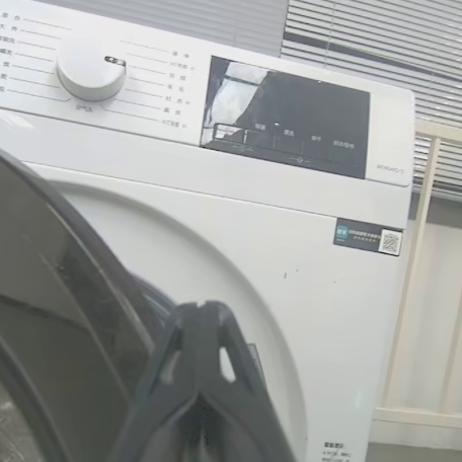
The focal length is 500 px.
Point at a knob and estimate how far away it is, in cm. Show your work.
Location: (90, 58)
Opposite edges: (57, 66), (126, 71)
Size in the image = sqrt((126 - 57)^2 + (71 - 66)^2) = 69 px
Real size: about 5.3 cm
Distance from the camera = focal length * real size / size in the image = 500 * 5.3 / 69 = 38.4 cm
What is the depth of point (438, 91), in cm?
113.3
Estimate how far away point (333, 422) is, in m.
0.435
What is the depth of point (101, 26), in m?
0.391
